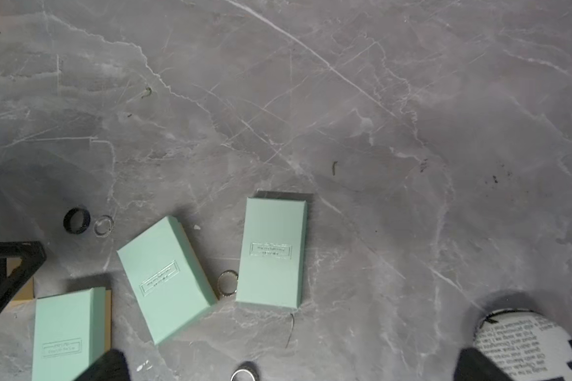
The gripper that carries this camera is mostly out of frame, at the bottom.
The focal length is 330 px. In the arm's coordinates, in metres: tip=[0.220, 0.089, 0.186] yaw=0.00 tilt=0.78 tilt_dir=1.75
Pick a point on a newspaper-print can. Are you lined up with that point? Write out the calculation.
Newspaper-print can: at (532, 352)
Going straight down, the gripper lands at: (323, 318)
Error right in the image ≈ 0.131 m
Error up in the image ≈ -0.014 m
Image right, in the arm's axes = (cos(yaw), sin(yaw)) = (cos(0.00), sin(0.00)) = (1.000, 0.000)
Image up, in the arm's axes = (-sin(yaw), cos(yaw)) = (0.000, 1.000)
Move = error right × image right + error up × image up = 0.131 × (1.000, 0.000) + (-0.014) × (0.000, 1.000) = (0.131, -0.014) m
Target = tip + move = (0.220, 0.089) + (0.131, -0.014) = (0.351, 0.075) m
Length of the move = √(0.131² + (-0.014)²) = 0.132 m
Lined up (within 0.02 m)? 0.132 ≥ 0.02, so no
